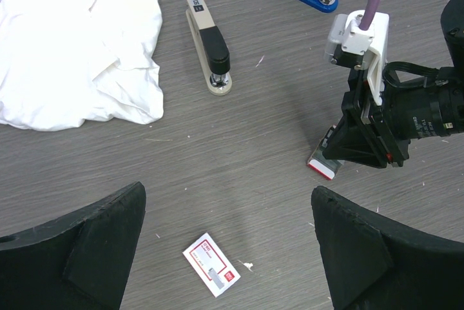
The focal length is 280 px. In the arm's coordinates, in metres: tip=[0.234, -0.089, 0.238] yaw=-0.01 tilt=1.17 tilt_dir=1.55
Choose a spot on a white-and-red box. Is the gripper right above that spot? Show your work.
White-and-red box: pixel (214, 269)
Where the gripper would land: (222, 220)
Error right in the picture ~ -0.008 m
Error up in the picture ~ -0.060 m
Picture right, in the arm's axes = (cos(yaw), sin(yaw)) = (cos(-0.01), sin(-0.01)) = (1.000, -0.010)
Picture up, in the arm's axes = (-sin(yaw), cos(yaw)) = (0.010, 1.000)
Move = error right * picture right + error up * picture up = -0.008 * (1.000, -0.010) + (-0.060) * (0.010, 1.000) = (-0.009, -0.060) m
New position = tip + move = (0.234, -0.089) + (-0.009, -0.060) = (0.225, -0.149) m
Distance to move = sqrt((-0.009)**2 + (-0.060)**2) = 0.061 m
Lined up (within 0.02 m)? 0.061 >= 0.02, so no
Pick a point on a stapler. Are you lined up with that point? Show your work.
Stapler: pixel (213, 53)
Where the gripper would land: (222, 220)
Error right in the picture ~ -0.014 m
Error up in the picture ~ 0.197 m
Picture right, in the arm's axes = (cos(yaw), sin(yaw)) = (cos(-0.01), sin(-0.01)) = (1.000, -0.010)
Picture up, in the arm's axes = (-sin(yaw), cos(yaw)) = (0.010, 1.000)
Move = error right * picture right + error up * picture up = -0.014 * (1.000, -0.010) + 0.197 * (0.010, 1.000) = (-0.012, 0.197) m
New position = tip + move = (0.234, -0.089) + (-0.012, 0.197) = (0.222, 0.108) m
Distance to move = sqrt((-0.012)**2 + 0.197**2) = 0.197 m
Lined up (within 0.02 m)? 0.197 >= 0.02, so no
